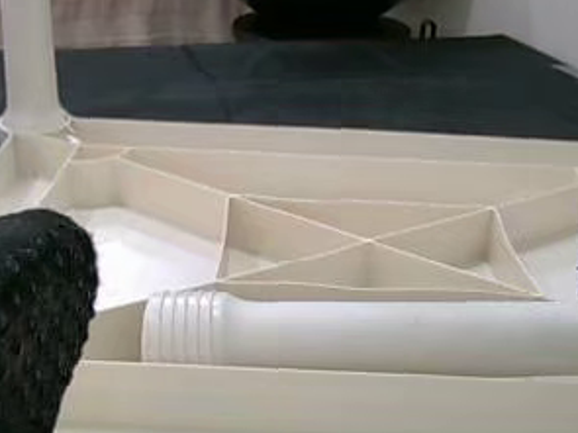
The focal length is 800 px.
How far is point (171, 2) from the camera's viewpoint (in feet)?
3.813

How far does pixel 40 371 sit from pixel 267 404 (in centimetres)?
19.5

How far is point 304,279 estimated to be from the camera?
1.198 ft

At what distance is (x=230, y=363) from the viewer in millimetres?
291

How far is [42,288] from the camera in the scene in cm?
8.5

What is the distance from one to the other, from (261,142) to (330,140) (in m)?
0.045

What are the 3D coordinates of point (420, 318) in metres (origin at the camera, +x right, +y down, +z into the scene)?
(0.048, 0.037, 0.298)

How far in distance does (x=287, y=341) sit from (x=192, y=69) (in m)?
0.519

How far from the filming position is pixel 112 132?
0.522 metres

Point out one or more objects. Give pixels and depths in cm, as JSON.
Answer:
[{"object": "loose leg", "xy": [379, 334], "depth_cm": 29.4}]

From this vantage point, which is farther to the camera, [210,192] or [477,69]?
[477,69]

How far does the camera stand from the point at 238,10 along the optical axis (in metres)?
1.180

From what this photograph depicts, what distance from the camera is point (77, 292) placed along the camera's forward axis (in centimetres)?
9.6

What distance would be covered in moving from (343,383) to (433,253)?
154 millimetres

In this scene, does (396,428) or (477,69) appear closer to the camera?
(396,428)

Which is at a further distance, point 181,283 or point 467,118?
point 467,118

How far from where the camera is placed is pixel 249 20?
1030 mm

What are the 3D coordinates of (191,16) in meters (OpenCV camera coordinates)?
(-0.146, -0.299, 1.175)
